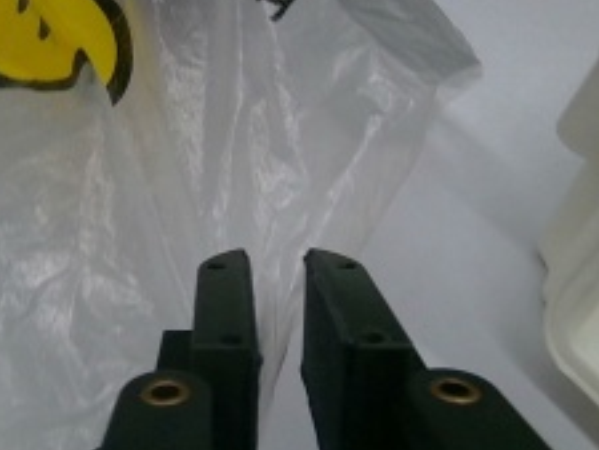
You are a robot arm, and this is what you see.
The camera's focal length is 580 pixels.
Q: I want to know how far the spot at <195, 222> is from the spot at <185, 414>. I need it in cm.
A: 12.4 cm
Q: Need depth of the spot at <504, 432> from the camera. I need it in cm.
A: 6.2 cm
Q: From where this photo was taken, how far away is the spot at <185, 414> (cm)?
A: 6.2 cm
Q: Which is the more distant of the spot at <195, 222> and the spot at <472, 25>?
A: The spot at <472, 25>
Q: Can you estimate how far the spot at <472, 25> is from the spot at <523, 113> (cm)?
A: 6.7 cm
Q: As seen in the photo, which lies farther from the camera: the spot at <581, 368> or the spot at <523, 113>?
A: The spot at <523, 113>
